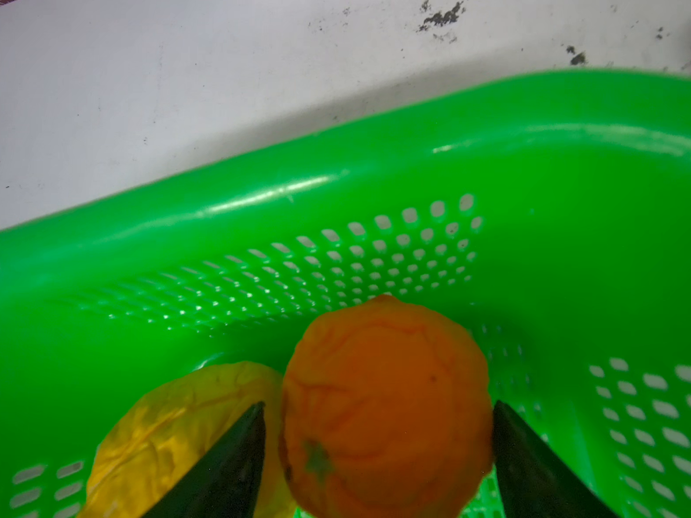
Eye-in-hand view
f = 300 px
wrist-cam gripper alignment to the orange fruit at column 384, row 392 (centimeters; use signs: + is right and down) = (0.2, -1.9)
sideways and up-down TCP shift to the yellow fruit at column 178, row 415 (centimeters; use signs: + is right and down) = (-6.2, -0.2)
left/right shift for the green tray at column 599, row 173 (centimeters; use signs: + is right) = 4.8
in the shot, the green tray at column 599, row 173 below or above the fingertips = above
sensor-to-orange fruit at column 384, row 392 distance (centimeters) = 8.1
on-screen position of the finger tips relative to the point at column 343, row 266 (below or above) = below
